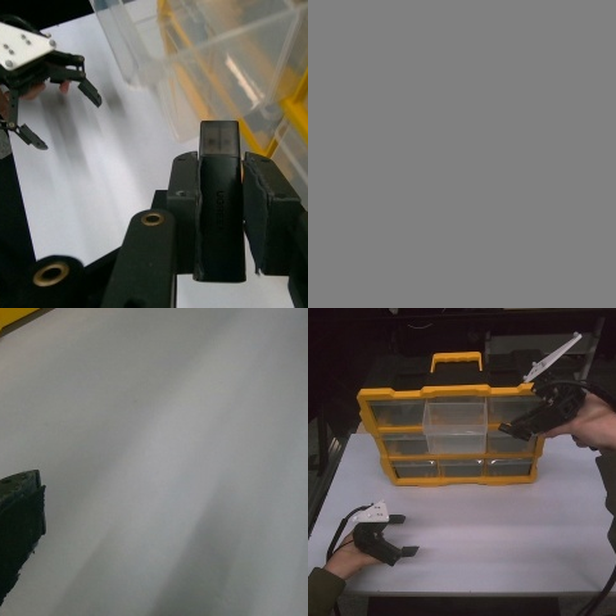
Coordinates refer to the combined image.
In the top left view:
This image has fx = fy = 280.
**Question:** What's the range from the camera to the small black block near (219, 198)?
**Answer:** Approximately 3.4 inches.

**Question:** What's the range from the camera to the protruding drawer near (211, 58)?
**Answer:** Approximately 4.7 inches.

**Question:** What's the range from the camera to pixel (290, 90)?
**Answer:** Approximately 6.5 inches.

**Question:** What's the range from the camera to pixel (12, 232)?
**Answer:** Approximately 18.1 inches.

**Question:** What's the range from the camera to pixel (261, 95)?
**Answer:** Approximately 6.4 inches.

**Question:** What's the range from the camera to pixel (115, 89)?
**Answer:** Approximately 19.0 inches.

